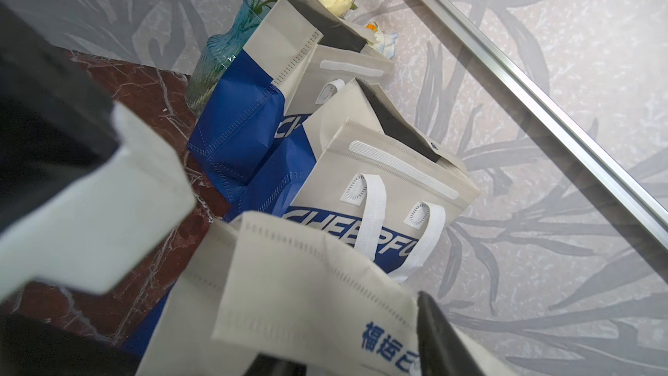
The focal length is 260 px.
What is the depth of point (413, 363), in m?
0.080
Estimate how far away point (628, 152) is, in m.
0.372
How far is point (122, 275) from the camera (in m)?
0.055
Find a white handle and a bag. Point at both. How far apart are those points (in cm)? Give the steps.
White handle: pixel (425, 210), depth ≈ 28.5 cm
Bag: pixel (384, 189), depth ≈ 24.0 cm
Gap in the image plane ≈ 5.6 cm
Depth gap = 28.5 - 24.0 = 4.5 cm
Total distance = √(gap in the image plane² + depth gap²) = √(5.6² + 4.5²) = 7.2 cm
